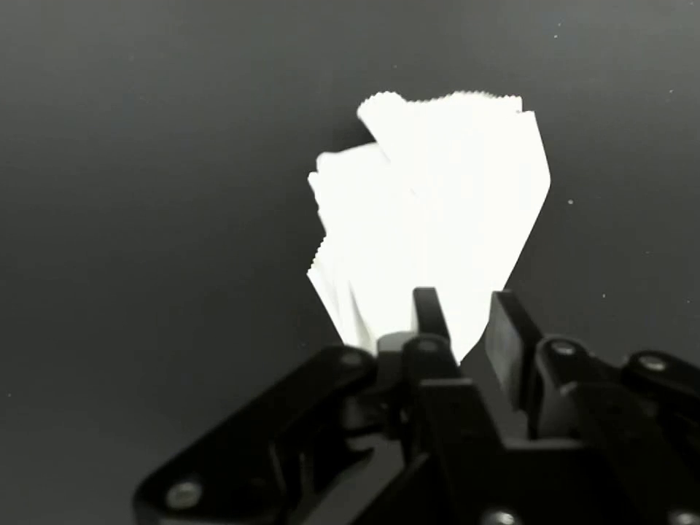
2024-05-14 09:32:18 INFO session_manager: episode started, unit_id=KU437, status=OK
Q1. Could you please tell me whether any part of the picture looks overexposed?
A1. Yes, the white item

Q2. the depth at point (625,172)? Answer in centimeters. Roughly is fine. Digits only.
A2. 28

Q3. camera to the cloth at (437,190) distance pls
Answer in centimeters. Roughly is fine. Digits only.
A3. 24

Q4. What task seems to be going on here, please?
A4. Possibly grasping or handling the white item

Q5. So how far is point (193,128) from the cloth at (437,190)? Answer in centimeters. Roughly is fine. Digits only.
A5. 13

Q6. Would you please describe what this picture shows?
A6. A black robotic gripper is positioned at a crumpled or folded white item, which looks like cloth or tissue, on a plain dark surface.

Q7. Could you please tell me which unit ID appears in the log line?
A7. The unit ID in the log line is KU437.

